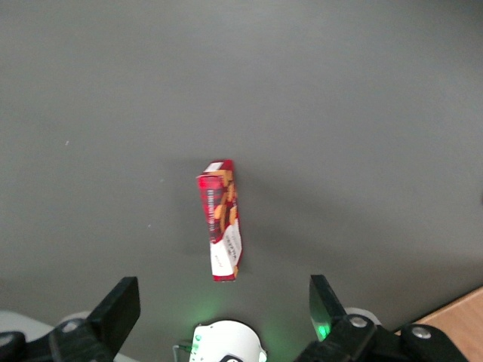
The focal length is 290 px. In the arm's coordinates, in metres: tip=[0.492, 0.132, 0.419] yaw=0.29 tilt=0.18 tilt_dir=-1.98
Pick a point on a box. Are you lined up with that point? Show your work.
Box: at (216, 188)
Where the gripper would land: (261, 147)
Error right in the image ≈ -0.068 m
Error up in the image ≈ -0.052 m
Image right, in the arm's axes = (cos(yaw), sin(yaw)) = (cos(0.29), sin(0.29)) = (0.958, 0.286)
Image up, in the arm's axes = (-sin(yaw), cos(yaw)) = (-0.286, 0.958)
Move = error right * image right + error up * image up = -0.068 * (0.958, 0.286) + (-0.052) * (-0.286, 0.958) = (-0.050, -0.069) m
Goal = tip + move = (0.492, 0.132) + (-0.050, -0.069) = (0.442, 0.063) m
Distance to move = sqrt((-0.050)^2 + (-0.069)^2) = 0.085 m
Lined up (within 0.02 m)? 0.085 >= 0.02, so no
